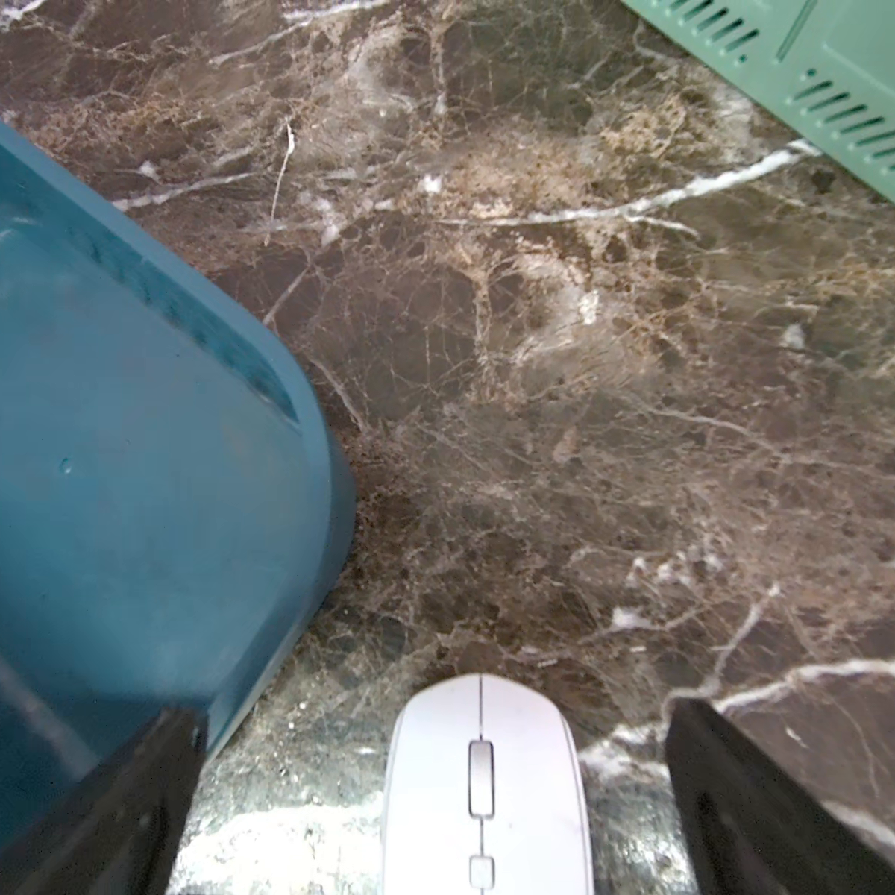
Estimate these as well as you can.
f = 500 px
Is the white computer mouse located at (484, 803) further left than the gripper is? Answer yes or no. No
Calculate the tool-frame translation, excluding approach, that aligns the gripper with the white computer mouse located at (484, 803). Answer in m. Move 0.015m to the right and 0.054m down.
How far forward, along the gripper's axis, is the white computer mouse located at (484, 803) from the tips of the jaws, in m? Something like 0.020m.
